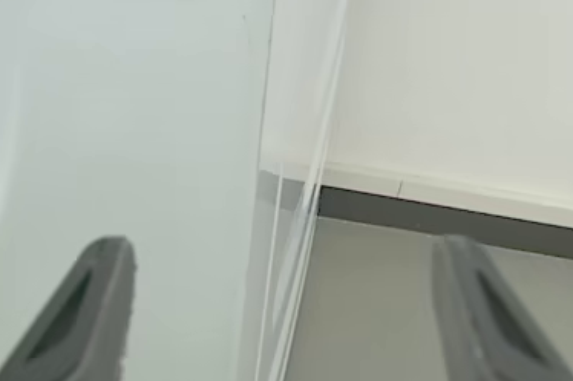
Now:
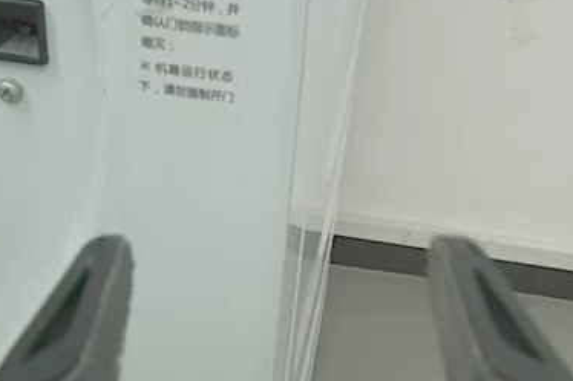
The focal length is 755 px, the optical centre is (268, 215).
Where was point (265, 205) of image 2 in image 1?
[230, 127]
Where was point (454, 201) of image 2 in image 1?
[450, 152]
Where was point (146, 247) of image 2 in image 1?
[82, 174]
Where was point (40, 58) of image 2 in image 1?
out of view
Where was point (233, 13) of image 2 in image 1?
out of view
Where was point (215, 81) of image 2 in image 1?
out of view
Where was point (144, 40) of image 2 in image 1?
out of view
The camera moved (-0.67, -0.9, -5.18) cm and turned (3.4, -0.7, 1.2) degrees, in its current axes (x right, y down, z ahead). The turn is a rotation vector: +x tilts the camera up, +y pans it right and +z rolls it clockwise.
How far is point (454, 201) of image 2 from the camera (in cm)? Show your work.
Same point in image 1: (450, 152)
Lens distortion: small
Without the rotation = (450, 152) rotated by (-3.4, 0.7, -1.2) degrees = (458, 193)
Disparity in y = 193 - 201 = -8 px, too small to triangulate
Depth by eye ≈ 91.3 cm
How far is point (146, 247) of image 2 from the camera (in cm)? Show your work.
Same point in image 1: (82, 174)
Lens distortion: small
Without the rotation = (82, 174) rotated by (-3.4, 0.7, -1.2) degrees = (92, 223)
Disparity in x = 92 - 146 = -54 px
Pixels from centre = 92 - 268 = -176 px
Depth = (focal length · move right - pixels from centre · move ahead) / disparity = (755 · (-0.67) - (-176) · (-5.18)) / (-54) = (-505.85 - 911.68) / (-54) = -1417.53 / (-54) = 26.3 cm
